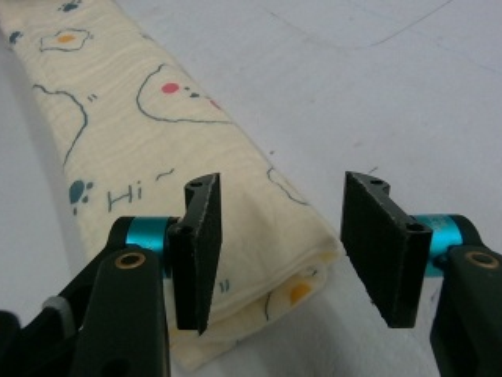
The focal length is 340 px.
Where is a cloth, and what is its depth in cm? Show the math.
Position in the image: (145, 134)
Endpoints: (76, 213), (210, 99)
Apparent size = sqrt((210 - 76)^2 + (213 - 99)^2) = 176 px
Real size: about 7.2 cm
Depth = focal length * real size / apparent size = 340 * 7.2 / 176 = 13.9 cm
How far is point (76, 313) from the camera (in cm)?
6.3
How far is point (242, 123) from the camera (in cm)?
16.7
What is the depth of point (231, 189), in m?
0.108
